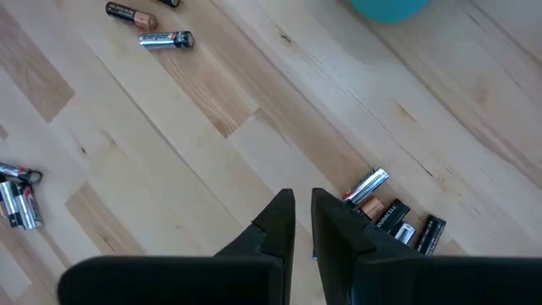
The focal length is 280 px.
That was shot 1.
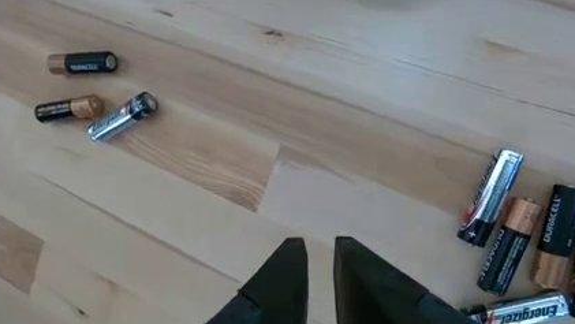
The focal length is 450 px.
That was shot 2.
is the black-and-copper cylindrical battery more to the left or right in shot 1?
Left

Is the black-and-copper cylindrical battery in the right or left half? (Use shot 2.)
Right

